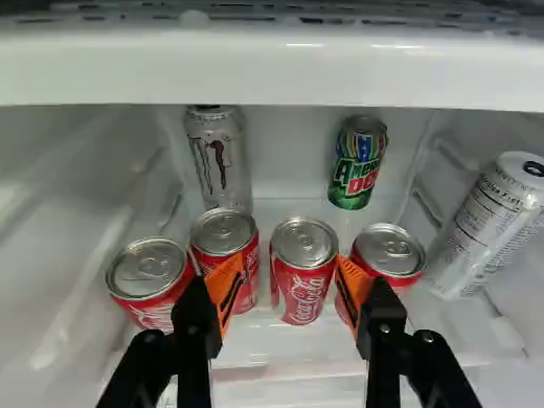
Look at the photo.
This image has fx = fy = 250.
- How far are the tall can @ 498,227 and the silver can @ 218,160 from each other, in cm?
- 26.9 cm.
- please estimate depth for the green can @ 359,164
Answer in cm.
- 31.8 cm.
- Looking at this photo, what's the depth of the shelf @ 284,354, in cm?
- 22.9 cm.
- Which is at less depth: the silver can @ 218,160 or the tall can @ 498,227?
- The tall can.
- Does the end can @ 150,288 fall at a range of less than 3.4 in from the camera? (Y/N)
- N.
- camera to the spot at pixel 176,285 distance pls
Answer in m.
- 0.176 m.
